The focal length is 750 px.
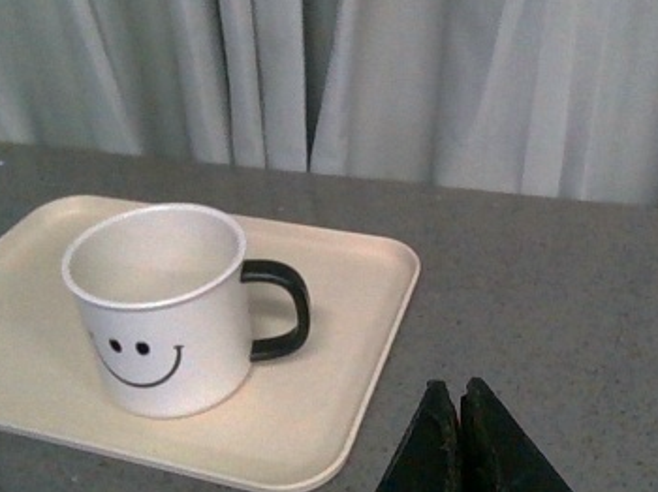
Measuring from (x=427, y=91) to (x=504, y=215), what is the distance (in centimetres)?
11.6

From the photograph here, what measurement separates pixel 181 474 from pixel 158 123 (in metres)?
0.394

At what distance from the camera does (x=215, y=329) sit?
0.386 m

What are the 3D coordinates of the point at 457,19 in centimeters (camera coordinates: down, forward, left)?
(-16.5, 53.7, -9.4)

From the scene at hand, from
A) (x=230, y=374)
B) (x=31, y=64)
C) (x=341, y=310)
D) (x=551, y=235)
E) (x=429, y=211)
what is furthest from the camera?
(x=31, y=64)

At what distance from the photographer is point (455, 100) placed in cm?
57.2

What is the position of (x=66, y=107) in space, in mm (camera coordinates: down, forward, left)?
(-129, 718, 243)

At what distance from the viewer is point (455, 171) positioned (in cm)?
61.0

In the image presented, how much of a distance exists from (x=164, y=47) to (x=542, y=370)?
1.363ft

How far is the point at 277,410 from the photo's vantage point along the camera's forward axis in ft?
1.378

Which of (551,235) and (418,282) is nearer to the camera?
(418,282)

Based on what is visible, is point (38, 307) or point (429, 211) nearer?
point (38, 307)

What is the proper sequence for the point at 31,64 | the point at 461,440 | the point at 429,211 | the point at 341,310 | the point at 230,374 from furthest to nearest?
the point at 31,64 → the point at 429,211 → the point at 341,310 → the point at 230,374 → the point at 461,440

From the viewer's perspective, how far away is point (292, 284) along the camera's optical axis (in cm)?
39.9

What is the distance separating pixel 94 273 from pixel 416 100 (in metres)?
0.299

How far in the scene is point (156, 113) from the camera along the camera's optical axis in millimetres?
693

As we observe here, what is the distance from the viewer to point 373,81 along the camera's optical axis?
59.3 cm

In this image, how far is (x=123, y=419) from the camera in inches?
16.61

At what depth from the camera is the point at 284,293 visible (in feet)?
1.684

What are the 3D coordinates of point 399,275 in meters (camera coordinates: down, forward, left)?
(0.020, 0.524, -0.050)

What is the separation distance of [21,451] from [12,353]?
8.6cm

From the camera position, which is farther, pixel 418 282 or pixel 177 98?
pixel 177 98

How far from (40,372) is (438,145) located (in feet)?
1.109
